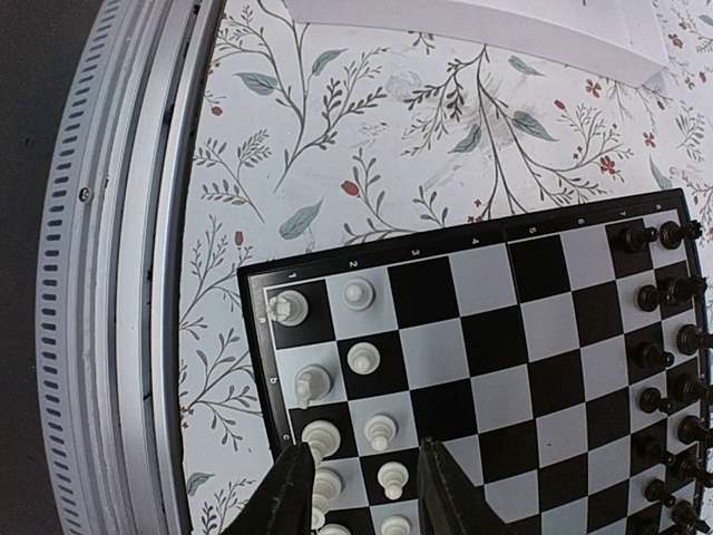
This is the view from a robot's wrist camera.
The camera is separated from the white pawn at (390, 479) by 17.1cm.
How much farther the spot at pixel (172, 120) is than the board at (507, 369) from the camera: 4.2cm.
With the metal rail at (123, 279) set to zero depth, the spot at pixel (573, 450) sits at -4.1cm.
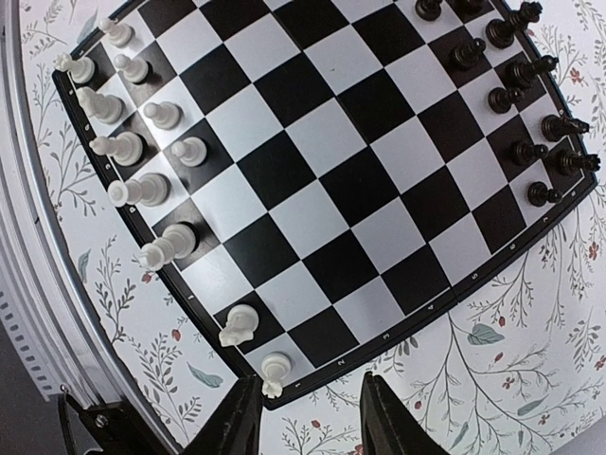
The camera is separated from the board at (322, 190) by 16.8cm.
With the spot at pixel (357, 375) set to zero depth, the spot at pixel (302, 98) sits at -4.1cm.
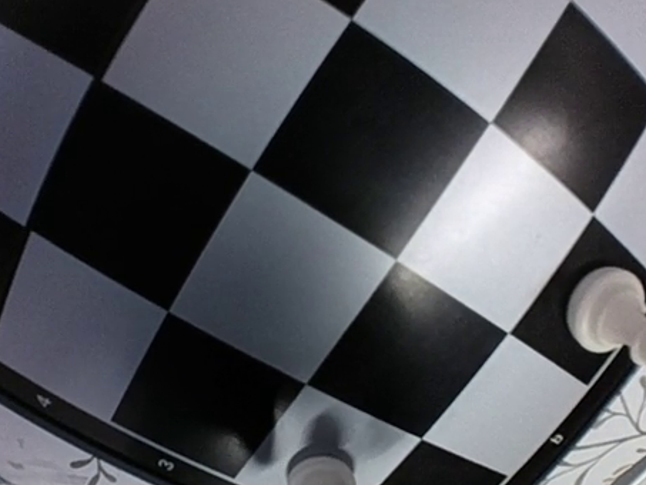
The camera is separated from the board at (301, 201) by 8.6cm.
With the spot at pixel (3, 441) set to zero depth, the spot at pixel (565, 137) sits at -2.5cm.
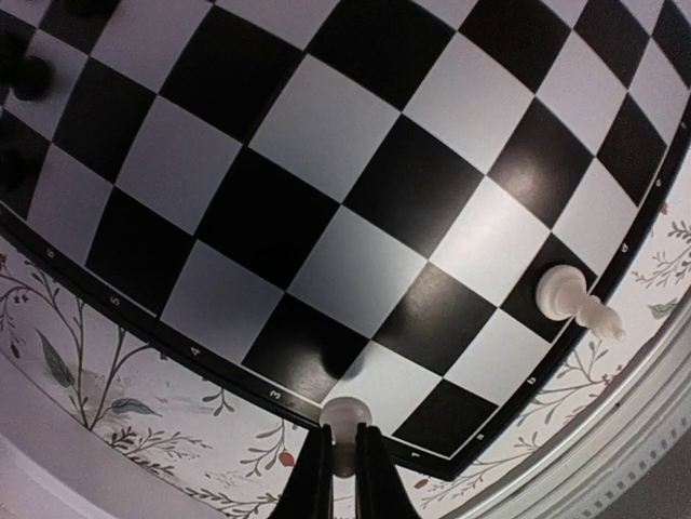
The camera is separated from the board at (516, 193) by 10.6cm.
